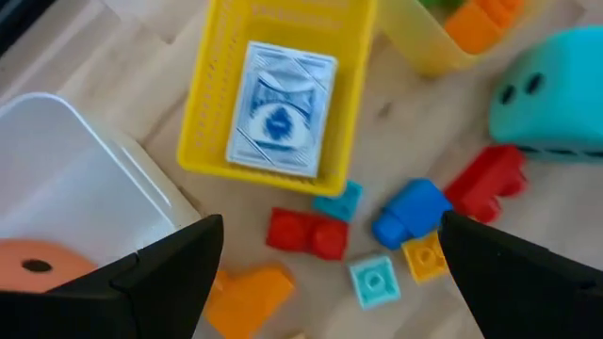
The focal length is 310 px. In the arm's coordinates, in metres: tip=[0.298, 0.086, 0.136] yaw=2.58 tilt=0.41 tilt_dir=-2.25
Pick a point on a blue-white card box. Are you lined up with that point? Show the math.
Blue-white card box: pixel (281, 109)
Where the gripper would land: (308, 205)
Offset right in the image: about -0.021 m
Offset up in the image: about 0.072 m
Image right, in the arm's axes = (cos(yaw), sin(yaw)) = (cos(2.58), sin(2.58)) = (-0.846, 0.533)
Image up, in the arm's axes = (-sin(yaw), cos(yaw)) = (-0.533, -0.846)
Move = offset right * image right + offset up * image up = -0.021 * (-0.846, 0.533) + 0.072 * (-0.533, -0.846) = (-0.021, -0.072) m
Goal = tip + move = (0.298, 0.086) + (-0.021, -0.072) = (0.277, 0.014) m
Length of the move = sqrt((-0.021)^2 + (-0.072)^2) = 0.075 m
Lined up (within 0.02 m)? 0.075 >= 0.02, so no
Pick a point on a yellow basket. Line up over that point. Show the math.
Yellow basket: pixel (212, 112)
Where the gripper would land: (308, 205)
Offset right in the image: about -0.073 m
Offset up in the image: about 0.070 m
Image right, in the arm's axes = (cos(yaw), sin(yaw)) = (cos(2.58), sin(2.58)) = (-0.846, 0.533)
Image up, in the arm's axes = (-sin(yaw), cos(yaw)) = (-0.533, -0.846)
Move = offset right * image right + offset up * image up = -0.073 * (-0.846, 0.533) + 0.070 * (-0.533, -0.846) = (0.024, -0.098) m
Goal = tip + move = (0.298, 0.086) + (0.024, -0.098) = (0.322, -0.012) m
Length of the move = sqrt(0.024^2 + (-0.098)^2) = 0.101 m
Lined up already (within 0.02 m)? 0.101 >= 0.02, so no
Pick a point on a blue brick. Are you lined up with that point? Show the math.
Blue brick: pixel (409, 209)
Where the gripper would land: (308, 205)
Offset right in the image: about 0.076 m
Offset up in the image: about -0.002 m
Image right, in the arm's axes = (cos(yaw), sin(yaw)) = (cos(2.58), sin(2.58)) = (-0.846, 0.533)
Image up, in the arm's axes = (-sin(yaw), cos(yaw)) = (-0.533, -0.846)
Move = offset right * image right + offset up * image up = 0.076 * (-0.846, 0.533) + (-0.002) * (-0.533, -0.846) = (-0.063, 0.042) m
Goal = tip + move = (0.298, 0.086) + (-0.063, 0.042) = (0.235, 0.128) m
Length of the move = sqrt((-0.063)^2 + 0.042^2) = 0.076 m
Lined up (within 0.02 m)? 0.076 >= 0.02, so no
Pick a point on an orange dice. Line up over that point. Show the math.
Orange dice: pixel (39, 266)
Where the gripper would land: (308, 205)
Offset right in the image: about -0.185 m
Offset up in the image: about -0.037 m
Image right, in the arm's axes = (cos(yaw), sin(yaw)) = (cos(2.58), sin(2.58)) = (-0.846, 0.533)
Image up, in the arm's axes = (-sin(yaw), cos(yaw)) = (-0.533, -0.846)
Move = offset right * image right + offset up * image up = -0.185 * (-0.846, 0.533) + (-0.037) * (-0.533, -0.846) = (0.176, -0.067) m
Goal = tip + move = (0.298, 0.086) + (0.176, -0.067) = (0.474, 0.019) m
Length of the move = sqrt(0.176^2 + (-0.067)^2) = 0.188 m
Lined up already (within 0.02 m)? 0.188 >= 0.02, so no
